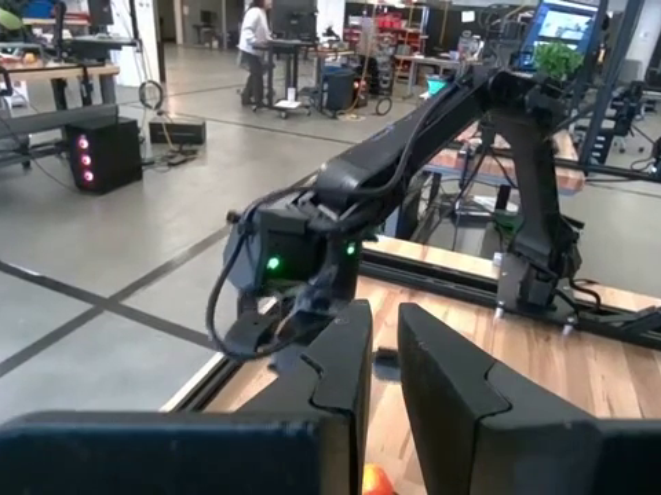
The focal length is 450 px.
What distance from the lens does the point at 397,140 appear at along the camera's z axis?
433 mm

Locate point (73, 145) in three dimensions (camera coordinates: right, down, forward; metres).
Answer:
(-1.871, -0.748, 3.286)

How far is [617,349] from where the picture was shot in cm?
66.3

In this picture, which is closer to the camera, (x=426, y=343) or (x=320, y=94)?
(x=426, y=343)

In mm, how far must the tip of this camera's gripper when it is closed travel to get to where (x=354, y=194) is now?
300

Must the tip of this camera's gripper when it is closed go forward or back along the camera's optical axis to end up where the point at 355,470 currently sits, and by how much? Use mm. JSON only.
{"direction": "back", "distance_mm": 45}

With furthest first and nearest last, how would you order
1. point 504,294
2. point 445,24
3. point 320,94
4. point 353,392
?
point 320,94 > point 445,24 > point 504,294 > point 353,392

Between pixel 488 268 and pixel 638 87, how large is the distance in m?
1.901

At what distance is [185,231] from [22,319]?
1099 millimetres

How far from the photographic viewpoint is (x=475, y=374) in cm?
6.8

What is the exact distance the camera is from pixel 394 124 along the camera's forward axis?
0.454m

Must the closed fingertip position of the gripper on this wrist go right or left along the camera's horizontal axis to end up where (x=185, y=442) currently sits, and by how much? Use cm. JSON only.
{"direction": "left", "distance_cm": 2.5}

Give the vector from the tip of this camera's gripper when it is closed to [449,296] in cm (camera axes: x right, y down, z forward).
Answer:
(19.5, 6.5, 66.2)

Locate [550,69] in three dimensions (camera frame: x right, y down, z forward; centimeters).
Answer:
(111.1, -90.1, 221.2)

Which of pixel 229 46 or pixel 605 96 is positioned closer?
pixel 605 96

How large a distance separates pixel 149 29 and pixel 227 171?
1956mm

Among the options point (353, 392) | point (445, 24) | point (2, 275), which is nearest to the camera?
point (353, 392)

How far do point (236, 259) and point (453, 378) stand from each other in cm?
35.7

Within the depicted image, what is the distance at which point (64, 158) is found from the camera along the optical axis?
3779 mm

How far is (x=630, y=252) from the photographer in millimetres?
2945

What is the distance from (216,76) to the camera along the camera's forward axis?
600.8cm

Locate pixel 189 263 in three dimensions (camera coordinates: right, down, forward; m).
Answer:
(-0.802, 0.091, 2.562)

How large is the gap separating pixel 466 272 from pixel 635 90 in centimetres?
195.4

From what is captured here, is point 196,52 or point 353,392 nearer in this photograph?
point 353,392

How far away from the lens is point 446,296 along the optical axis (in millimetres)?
772

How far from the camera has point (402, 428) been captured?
511mm

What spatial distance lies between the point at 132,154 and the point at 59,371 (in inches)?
89.04
